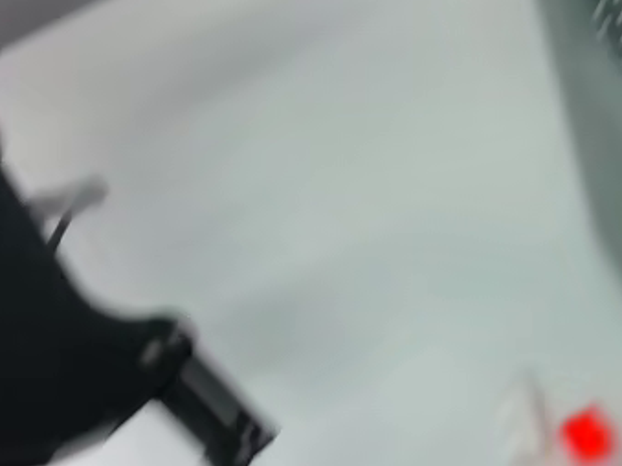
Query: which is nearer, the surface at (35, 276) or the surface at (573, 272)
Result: surface at (35, 276)
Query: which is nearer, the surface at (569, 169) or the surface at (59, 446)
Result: surface at (59, 446)
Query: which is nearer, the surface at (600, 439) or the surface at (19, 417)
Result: surface at (19, 417)
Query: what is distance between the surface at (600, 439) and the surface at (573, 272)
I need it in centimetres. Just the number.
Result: 8.2
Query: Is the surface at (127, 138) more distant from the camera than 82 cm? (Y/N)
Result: N
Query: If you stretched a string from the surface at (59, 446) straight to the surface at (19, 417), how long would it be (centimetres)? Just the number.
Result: 1.3
